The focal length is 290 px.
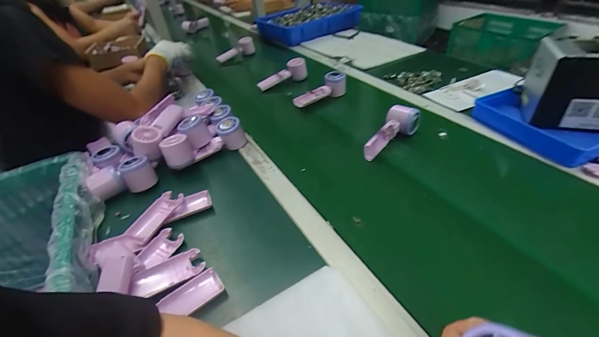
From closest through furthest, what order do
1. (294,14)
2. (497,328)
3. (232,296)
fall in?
(497,328) < (232,296) < (294,14)

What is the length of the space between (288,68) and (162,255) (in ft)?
2.195

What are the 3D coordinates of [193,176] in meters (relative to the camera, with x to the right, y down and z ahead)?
(-0.224, 0.017, 0.611)

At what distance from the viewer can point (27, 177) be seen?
58.3cm

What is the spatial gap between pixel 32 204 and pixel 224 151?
1.361 ft

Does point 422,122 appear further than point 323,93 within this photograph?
No

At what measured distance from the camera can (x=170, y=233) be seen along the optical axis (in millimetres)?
481

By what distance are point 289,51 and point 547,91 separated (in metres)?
1.013

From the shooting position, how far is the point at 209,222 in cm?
51.1

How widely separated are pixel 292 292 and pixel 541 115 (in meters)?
0.606

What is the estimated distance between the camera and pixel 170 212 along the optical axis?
513mm

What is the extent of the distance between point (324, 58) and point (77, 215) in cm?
93.8

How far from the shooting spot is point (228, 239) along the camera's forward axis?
1.581 ft

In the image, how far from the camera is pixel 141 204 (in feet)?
1.839

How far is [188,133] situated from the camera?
646mm

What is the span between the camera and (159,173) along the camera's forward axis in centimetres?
60.4

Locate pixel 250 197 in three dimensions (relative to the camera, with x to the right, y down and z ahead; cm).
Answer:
(-9.2, 5.5, 55.1)

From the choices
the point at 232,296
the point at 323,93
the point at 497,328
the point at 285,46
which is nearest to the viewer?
the point at 497,328

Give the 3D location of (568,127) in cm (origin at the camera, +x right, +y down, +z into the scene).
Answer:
(53.8, -8.2, 58.0)

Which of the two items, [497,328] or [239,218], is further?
[239,218]

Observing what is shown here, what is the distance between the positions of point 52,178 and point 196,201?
0.332 metres

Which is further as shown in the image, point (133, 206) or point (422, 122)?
point (422, 122)

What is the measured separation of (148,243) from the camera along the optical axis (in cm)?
45.9
